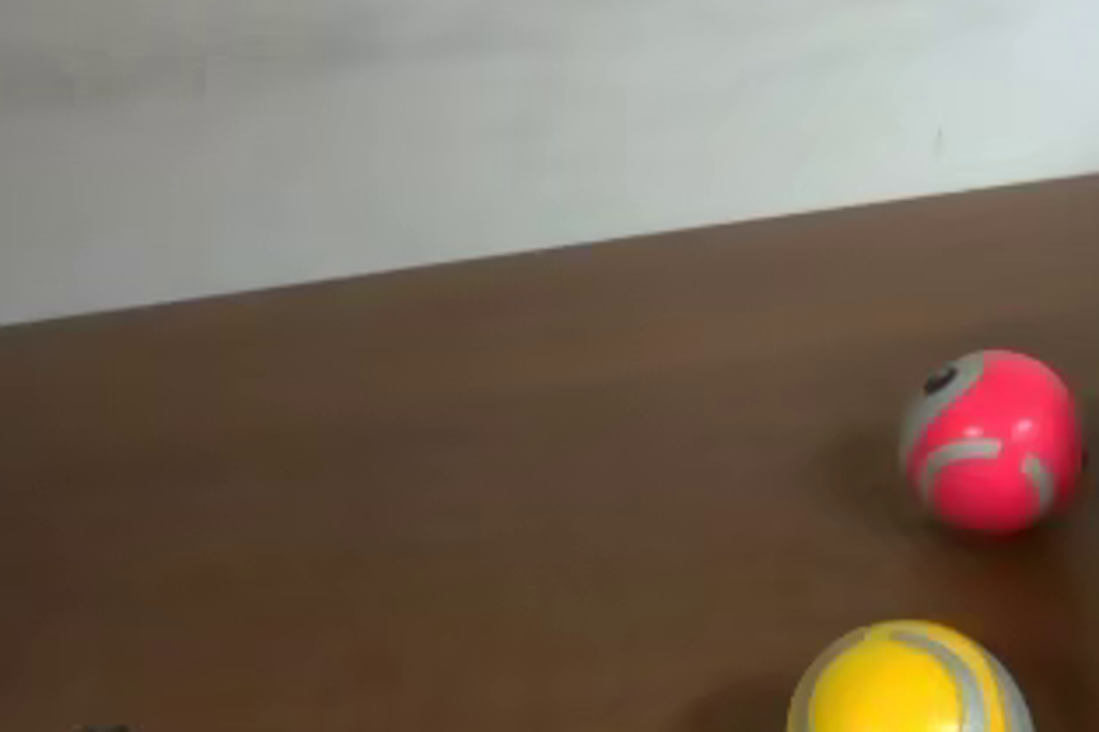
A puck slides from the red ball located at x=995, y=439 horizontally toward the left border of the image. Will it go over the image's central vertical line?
yes

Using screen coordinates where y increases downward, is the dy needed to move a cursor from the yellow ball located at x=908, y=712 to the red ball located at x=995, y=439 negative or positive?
negative

